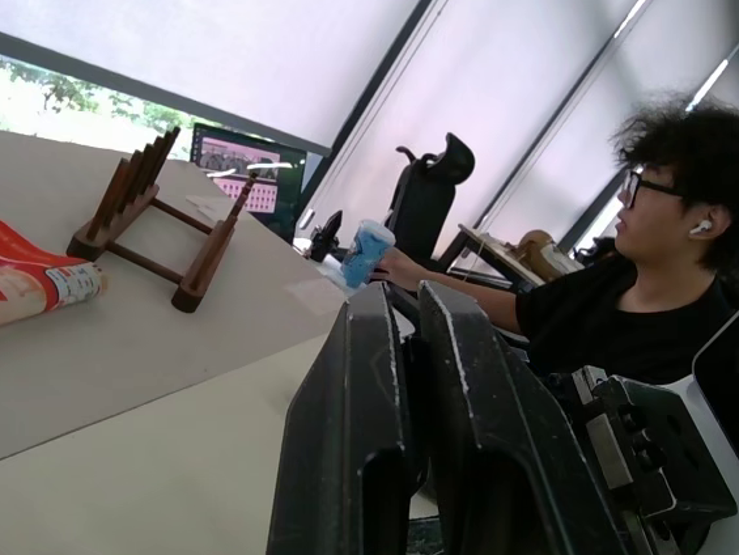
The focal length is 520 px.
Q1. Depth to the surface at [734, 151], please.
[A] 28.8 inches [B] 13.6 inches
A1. A

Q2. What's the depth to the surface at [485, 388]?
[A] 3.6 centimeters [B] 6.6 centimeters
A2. B

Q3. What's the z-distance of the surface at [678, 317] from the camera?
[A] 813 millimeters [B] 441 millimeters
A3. A

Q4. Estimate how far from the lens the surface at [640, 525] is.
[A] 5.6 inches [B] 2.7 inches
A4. A

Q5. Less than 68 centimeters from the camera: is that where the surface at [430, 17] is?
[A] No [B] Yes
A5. A

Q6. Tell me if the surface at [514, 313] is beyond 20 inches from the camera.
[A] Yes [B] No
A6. A

